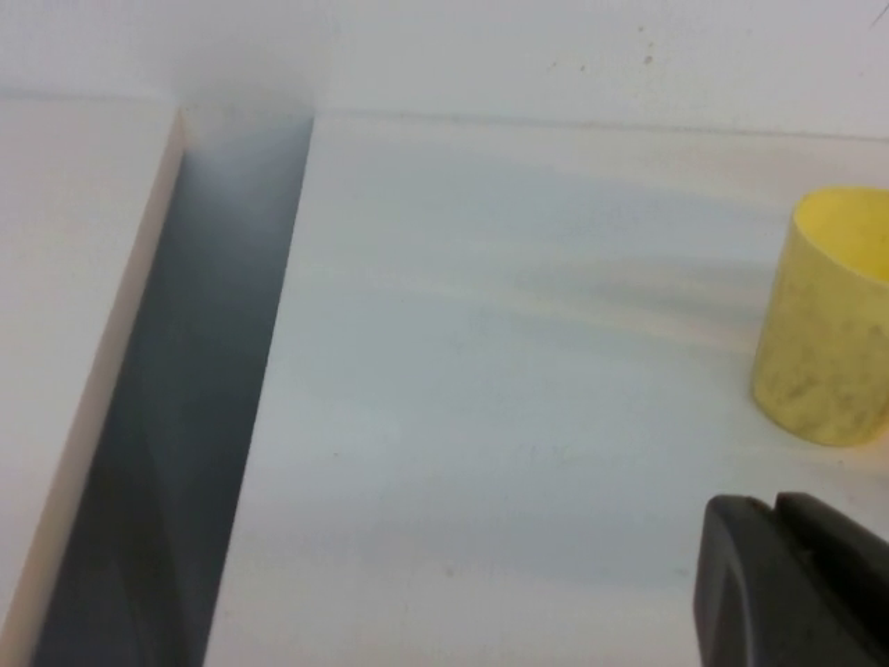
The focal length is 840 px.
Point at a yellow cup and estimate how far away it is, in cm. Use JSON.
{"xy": [829, 317], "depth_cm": 30.9}
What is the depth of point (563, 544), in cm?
30.2
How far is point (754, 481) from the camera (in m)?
0.33
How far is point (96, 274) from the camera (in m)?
0.41
